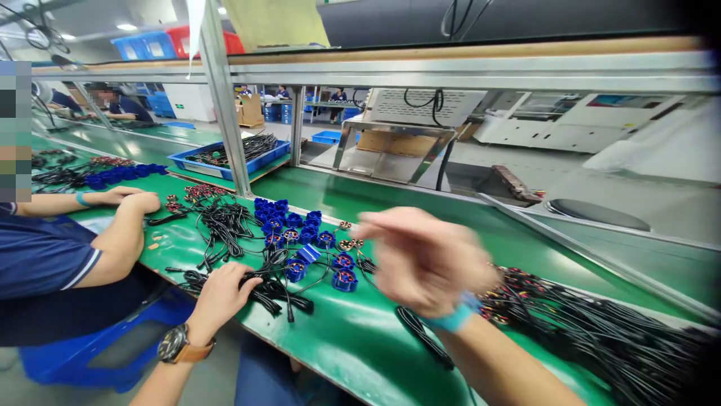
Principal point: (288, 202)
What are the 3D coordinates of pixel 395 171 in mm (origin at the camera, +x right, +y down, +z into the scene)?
(587, -225, 979)

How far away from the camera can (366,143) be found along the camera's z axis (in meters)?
1.262

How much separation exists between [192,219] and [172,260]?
0.192 m

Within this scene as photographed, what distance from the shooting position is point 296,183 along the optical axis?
2.872ft

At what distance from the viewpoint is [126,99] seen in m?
2.138

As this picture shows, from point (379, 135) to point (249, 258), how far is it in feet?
4.349

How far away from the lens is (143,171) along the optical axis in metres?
0.834

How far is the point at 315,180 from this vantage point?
0.873m

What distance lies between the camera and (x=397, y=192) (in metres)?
0.842

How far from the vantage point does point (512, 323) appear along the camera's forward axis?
349 millimetres

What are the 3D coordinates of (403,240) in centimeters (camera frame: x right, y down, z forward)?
(7.7, 3.3, 11.8)

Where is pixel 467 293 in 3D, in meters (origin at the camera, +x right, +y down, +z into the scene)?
(0.161, 0.108, 0.160)

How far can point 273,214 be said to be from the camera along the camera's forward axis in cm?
55.8

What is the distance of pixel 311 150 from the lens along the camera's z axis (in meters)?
1.513
